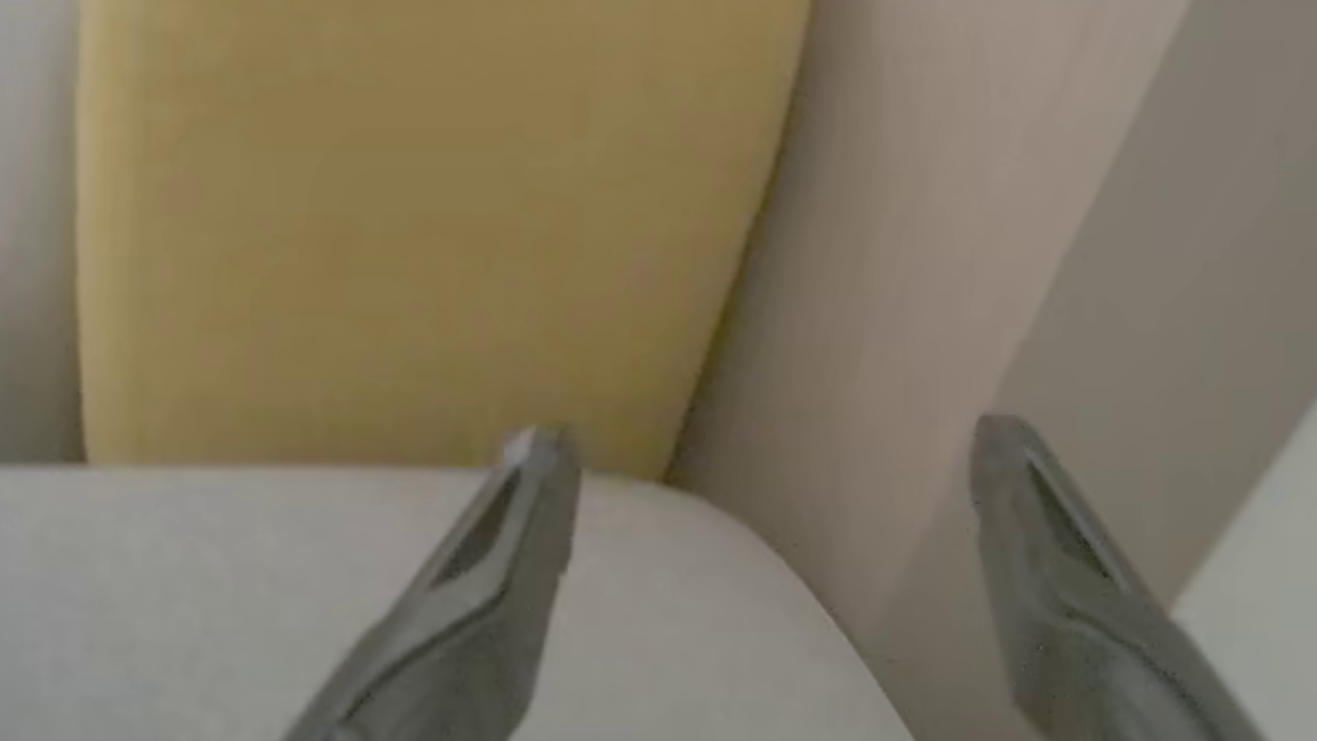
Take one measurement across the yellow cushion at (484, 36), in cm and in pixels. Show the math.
Real size ~ 29.0 cm
Opposite edges: (84, 21), (797, 48)
Size in pixels = sqrt((797 - 84)**2 + (48 - 21)**2) = 714 px
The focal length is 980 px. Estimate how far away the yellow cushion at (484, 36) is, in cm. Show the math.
Depth = focal length * real size / size in pixels = 980 * 29.0 / 714 = 39.8 cm
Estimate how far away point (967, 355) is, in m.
0.403
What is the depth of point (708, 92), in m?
0.440
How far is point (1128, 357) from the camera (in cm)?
40.0
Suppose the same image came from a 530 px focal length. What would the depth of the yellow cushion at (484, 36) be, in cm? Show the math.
Depth = focal length * real size / size in pixels = 530 * 29.0 / 714 = 21.5 cm
